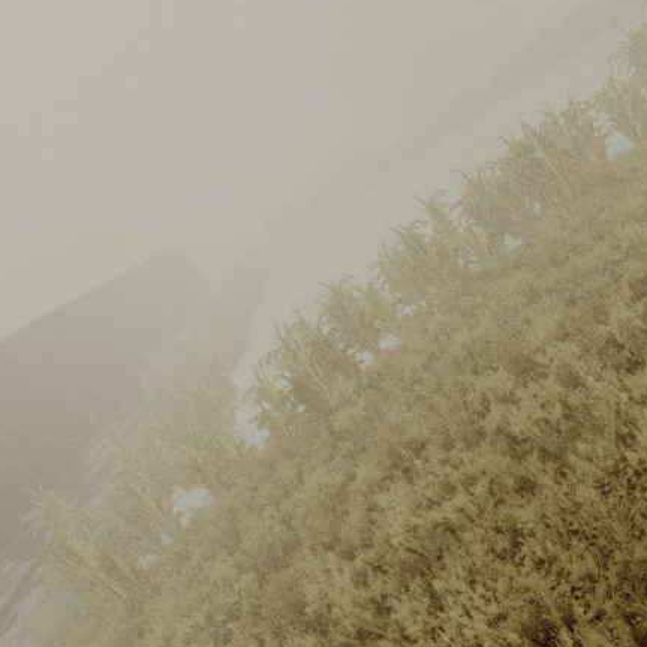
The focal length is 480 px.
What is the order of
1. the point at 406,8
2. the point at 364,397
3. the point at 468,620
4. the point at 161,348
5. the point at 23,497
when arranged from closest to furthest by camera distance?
the point at 468,620 → the point at 364,397 → the point at 23,497 → the point at 161,348 → the point at 406,8

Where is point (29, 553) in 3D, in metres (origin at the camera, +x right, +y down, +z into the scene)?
(-6.79, 5.33, 11.70)

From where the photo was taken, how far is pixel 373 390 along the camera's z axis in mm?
8907

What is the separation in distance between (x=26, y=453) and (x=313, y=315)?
9.94 meters

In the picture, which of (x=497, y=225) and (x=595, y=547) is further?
(x=497, y=225)

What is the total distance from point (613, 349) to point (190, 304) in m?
24.0

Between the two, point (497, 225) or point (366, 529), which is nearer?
point (366, 529)

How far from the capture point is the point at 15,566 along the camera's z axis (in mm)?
12813

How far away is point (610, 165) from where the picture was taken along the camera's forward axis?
26.9 feet

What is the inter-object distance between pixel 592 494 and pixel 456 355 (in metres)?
3.87

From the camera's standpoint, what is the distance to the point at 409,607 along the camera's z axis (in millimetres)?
4027

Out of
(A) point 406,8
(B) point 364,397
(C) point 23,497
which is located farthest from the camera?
(A) point 406,8

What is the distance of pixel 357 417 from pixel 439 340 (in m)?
1.94

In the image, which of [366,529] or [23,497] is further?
[23,497]

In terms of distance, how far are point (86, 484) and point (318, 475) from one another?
1018cm

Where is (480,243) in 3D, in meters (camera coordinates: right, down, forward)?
(2.90, -1.48, 8.62)

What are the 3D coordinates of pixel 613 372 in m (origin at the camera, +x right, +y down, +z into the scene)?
(3.04, 0.51, 4.83)

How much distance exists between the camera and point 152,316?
22.4m

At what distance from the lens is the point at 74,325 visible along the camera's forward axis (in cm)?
1721
